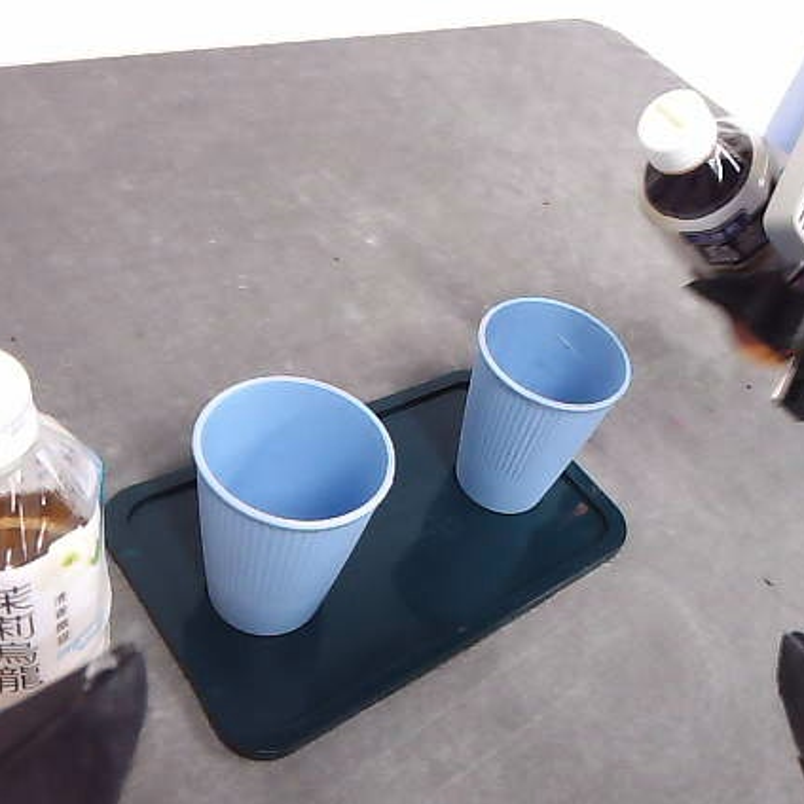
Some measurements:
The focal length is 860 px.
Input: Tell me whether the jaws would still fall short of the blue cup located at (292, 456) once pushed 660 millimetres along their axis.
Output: No
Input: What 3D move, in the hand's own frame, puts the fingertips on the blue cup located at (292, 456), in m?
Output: Left: 0.083 metres, down: 0.071 metres and forward: 0.276 metres
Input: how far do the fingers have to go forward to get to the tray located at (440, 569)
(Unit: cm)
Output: About 31.5 centimetres
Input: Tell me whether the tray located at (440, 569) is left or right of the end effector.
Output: Left
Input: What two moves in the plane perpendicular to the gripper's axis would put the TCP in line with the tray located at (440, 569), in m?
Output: Left: 0.015 metres and down: 0.152 metres
